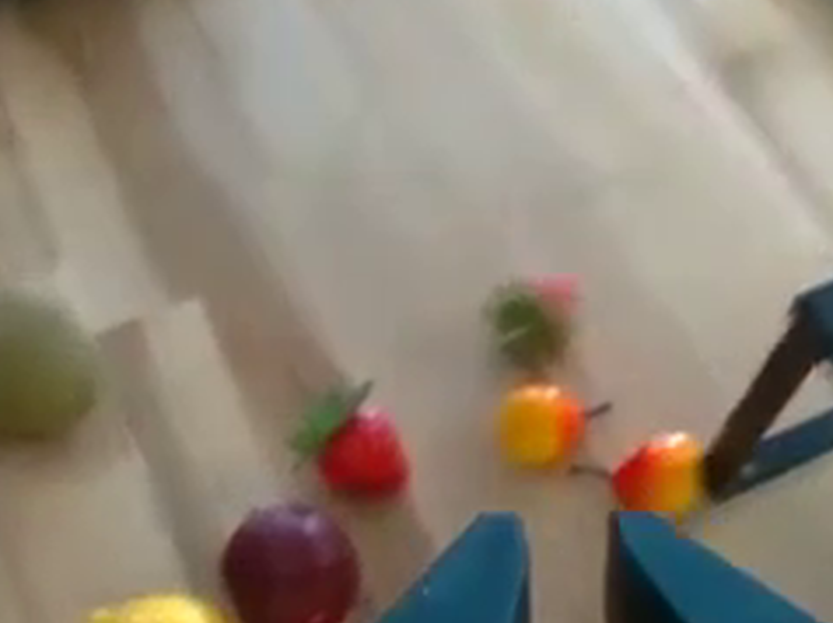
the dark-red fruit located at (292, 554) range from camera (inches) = 15
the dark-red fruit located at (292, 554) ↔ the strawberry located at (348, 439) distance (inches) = 2
